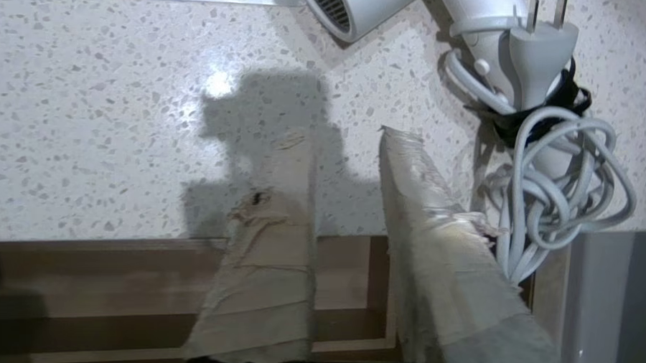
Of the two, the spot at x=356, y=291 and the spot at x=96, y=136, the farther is the spot at x=356, y=291.
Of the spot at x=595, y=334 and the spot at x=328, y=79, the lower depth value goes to the spot at x=328, y=79.
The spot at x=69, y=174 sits 0.253 m from the camera.
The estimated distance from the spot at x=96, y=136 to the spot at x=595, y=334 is 0.592 m.
